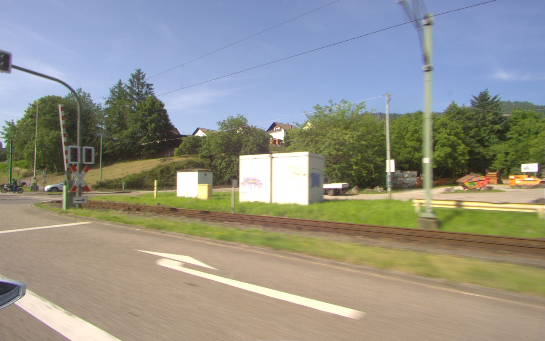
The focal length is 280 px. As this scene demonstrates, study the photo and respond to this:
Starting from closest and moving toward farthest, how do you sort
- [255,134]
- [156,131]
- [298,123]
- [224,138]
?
[298,123], [224,138], [156,131], [255,134]

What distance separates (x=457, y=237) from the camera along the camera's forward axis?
7.97 metres

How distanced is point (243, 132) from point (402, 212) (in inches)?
2062

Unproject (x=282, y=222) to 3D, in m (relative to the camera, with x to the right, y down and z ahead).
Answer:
(0.32, 1.53, 9.41)

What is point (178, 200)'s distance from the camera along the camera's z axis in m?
20.3

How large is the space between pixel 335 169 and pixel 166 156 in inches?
1688

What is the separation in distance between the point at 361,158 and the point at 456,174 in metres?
38.6

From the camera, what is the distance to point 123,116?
213ft

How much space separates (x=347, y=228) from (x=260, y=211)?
6643 mm

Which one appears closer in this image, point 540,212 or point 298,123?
point 540,212

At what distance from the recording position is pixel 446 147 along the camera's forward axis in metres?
50.2

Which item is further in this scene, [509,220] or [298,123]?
[298,123]

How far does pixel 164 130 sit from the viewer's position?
215 ft

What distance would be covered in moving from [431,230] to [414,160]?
46.5 metres

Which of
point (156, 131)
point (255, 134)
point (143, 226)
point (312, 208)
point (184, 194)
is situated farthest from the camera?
point (255, 134)

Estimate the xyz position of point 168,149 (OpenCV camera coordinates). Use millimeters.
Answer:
(-25495, -6291, 68228)

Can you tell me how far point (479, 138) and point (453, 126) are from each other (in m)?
9.34

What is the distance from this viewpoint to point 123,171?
5132 centimetres

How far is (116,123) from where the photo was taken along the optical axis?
6288cm

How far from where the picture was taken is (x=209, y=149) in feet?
194

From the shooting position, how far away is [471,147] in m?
60.6

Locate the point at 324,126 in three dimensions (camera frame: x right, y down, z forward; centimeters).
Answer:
(785, -722, 4220)

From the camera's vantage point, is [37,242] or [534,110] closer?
[37,242]
